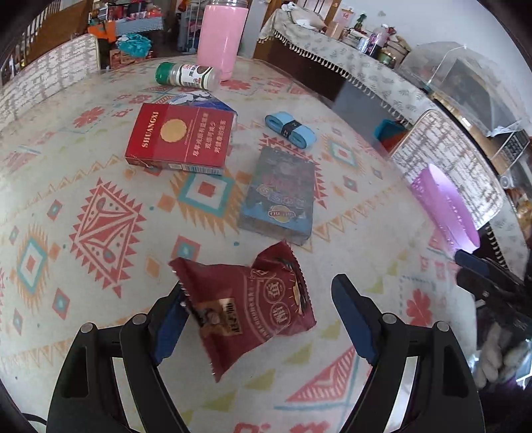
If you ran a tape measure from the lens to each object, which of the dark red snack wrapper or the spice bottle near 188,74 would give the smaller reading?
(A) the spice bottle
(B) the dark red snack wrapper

B

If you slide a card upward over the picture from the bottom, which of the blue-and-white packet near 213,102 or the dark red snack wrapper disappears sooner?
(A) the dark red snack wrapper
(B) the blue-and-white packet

A

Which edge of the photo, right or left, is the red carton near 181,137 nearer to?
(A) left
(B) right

A

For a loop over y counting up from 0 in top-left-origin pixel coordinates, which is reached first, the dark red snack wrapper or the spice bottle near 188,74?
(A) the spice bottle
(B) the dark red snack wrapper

A

